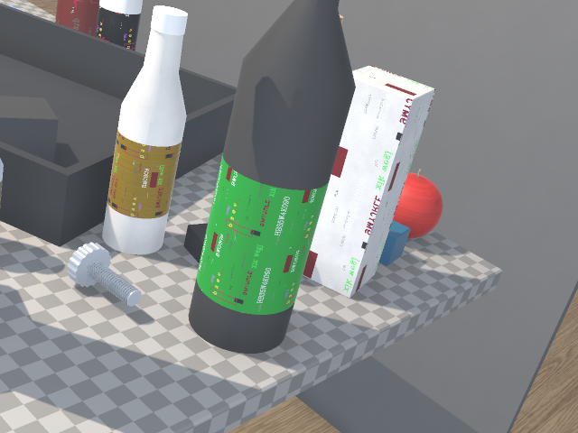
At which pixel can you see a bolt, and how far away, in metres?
(97, 271), 0.657 metres

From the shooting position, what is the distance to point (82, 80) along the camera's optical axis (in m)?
1.12

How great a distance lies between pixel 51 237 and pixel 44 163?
0.07 meters

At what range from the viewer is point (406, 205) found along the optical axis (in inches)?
34.37

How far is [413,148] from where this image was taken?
0.74 meters

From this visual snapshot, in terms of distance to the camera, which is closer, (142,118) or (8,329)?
(8,329)

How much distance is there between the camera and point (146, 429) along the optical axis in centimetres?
53.7

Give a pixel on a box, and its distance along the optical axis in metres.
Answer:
(367, 178), 0.715 metres

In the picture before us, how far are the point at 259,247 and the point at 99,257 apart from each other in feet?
0.52

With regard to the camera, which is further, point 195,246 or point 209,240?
point 195,246

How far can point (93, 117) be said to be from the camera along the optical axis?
101.9cm

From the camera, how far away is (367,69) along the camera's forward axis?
0.73 meters

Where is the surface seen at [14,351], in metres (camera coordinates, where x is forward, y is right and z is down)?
(0.578, -0.207, 0.102)

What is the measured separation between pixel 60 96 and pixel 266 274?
57.9 cm

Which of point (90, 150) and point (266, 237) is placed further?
point (90, 150)

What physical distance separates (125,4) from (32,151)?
0.33 m

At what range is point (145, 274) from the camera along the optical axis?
714 millimetres

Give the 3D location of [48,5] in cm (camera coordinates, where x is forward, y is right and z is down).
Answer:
(392.6, -123.3, -108.0)

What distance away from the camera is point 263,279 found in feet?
2.00
